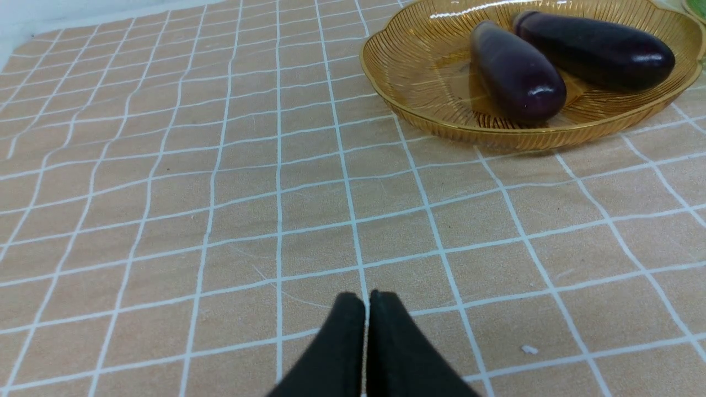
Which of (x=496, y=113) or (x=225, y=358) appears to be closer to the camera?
(x=225, y=358)

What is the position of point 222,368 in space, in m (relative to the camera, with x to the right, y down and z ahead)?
(-0.067, 0.082, 0.250)

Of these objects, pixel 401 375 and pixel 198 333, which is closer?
pixel 401 375

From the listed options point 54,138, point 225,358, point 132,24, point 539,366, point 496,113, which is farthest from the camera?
point 132,24

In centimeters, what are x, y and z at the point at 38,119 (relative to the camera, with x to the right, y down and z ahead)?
(-30.7, -8.3, 48.6)

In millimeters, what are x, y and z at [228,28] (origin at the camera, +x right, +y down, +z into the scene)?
(-151, -210, 596)

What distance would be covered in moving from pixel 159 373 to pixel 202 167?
0.175 m

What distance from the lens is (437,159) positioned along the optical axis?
35.0 centimetres

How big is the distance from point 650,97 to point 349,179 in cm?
21.6

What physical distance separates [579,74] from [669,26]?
7.6 centimetres

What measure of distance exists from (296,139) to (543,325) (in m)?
0.235

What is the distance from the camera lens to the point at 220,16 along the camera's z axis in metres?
0.627

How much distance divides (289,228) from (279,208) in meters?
0.022

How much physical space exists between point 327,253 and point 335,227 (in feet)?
0.070

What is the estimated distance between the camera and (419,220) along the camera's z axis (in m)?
0.308

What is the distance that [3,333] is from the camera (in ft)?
0.947

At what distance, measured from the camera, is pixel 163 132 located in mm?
434

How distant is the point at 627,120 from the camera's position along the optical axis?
0.310m

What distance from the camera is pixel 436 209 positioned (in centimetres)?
31.3

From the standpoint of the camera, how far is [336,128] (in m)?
0.400

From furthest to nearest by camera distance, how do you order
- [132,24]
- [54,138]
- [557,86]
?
[132,24] > [54,138] > [557,86]

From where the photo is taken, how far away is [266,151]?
0.389m

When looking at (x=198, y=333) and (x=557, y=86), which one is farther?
(x=557, y=86)
